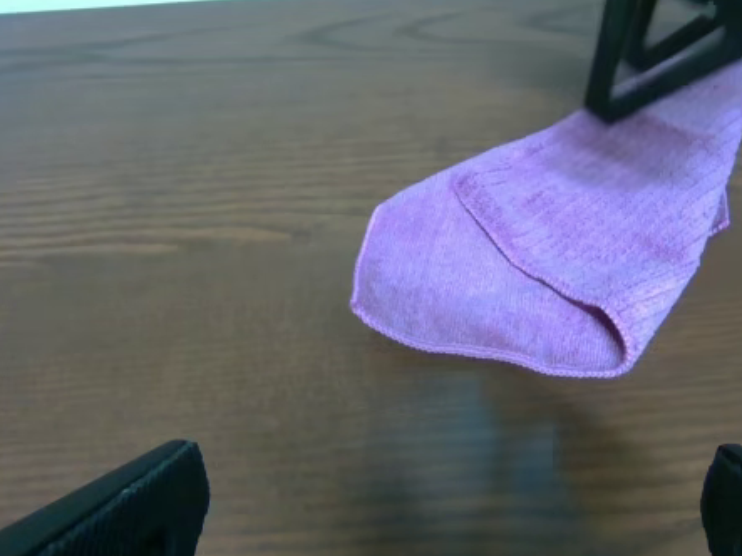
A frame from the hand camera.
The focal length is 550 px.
gripper advance to level with the purple cloth @ column 530, row 260 (mm)	177
the purple cloth @ column 530, row 260 side-to-side offset (mm; positive means right)	40
